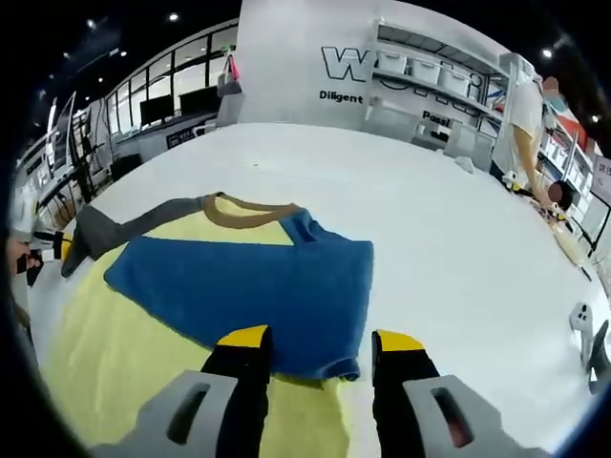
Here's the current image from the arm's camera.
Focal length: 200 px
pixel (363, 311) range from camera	0.147 metres
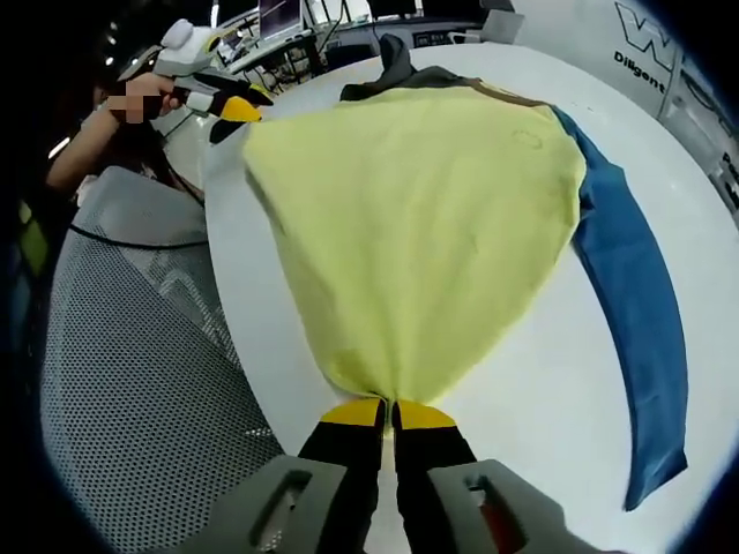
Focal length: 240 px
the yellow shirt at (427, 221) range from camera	0.154 metres
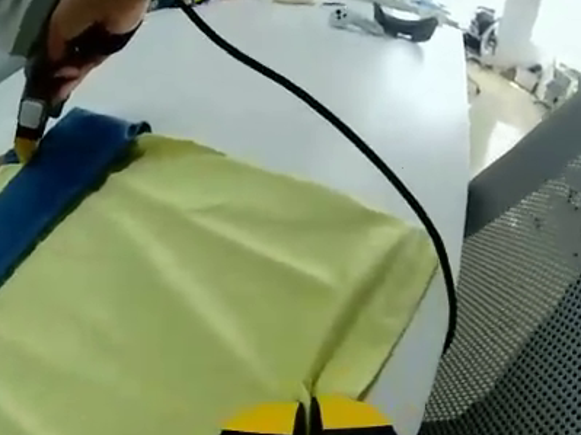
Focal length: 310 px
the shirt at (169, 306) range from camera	0.137 metres
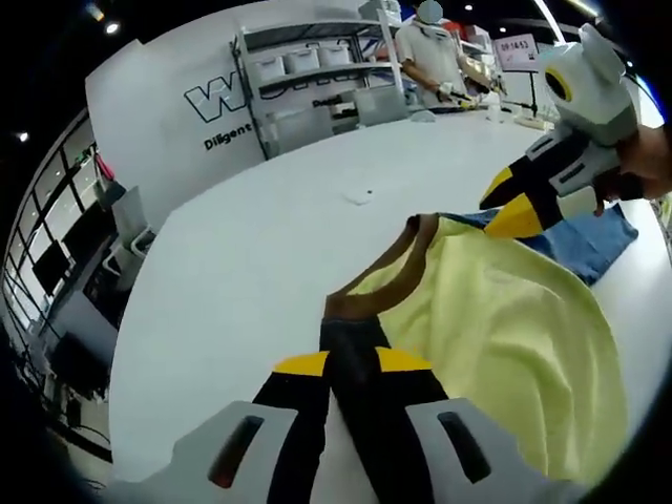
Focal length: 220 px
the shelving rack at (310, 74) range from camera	1.503 metres
